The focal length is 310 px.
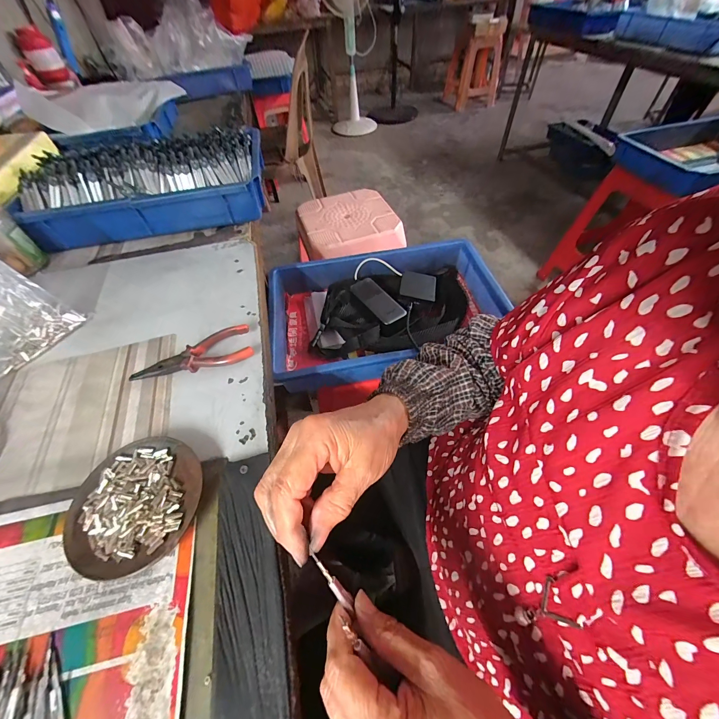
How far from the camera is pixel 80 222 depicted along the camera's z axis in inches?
20.82

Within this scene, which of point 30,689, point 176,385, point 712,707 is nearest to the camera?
point 712,707

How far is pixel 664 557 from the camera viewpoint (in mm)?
165

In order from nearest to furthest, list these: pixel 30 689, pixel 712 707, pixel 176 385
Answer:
pixel 712 707
pixel 30 689
pixel 176 385

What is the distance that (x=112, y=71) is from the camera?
1.242 m

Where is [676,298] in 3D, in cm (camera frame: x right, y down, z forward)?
(17.2, -3.3, 16.7)

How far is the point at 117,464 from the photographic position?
0.985 feet

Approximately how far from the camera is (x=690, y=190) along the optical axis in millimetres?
887

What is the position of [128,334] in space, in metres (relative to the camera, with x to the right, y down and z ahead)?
(-0.323, -0.035, 0.430)

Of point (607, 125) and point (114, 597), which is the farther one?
point (607, 125)

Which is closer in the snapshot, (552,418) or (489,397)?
(552,418)

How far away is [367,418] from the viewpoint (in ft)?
0.734

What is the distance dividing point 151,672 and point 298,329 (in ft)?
1.707

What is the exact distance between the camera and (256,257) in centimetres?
55.5

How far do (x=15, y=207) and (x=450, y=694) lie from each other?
862mm

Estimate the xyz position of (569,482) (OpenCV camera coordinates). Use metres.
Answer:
(0.140, 0.082, 0.204)

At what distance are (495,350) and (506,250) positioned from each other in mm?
1586

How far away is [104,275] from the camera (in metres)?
0.516

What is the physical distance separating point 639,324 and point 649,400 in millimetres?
45

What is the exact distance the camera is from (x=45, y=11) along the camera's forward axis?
1.027 m

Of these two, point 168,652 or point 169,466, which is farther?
point 169,466

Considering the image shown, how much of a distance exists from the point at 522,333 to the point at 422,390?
0.106 m

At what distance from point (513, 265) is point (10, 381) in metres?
1.730
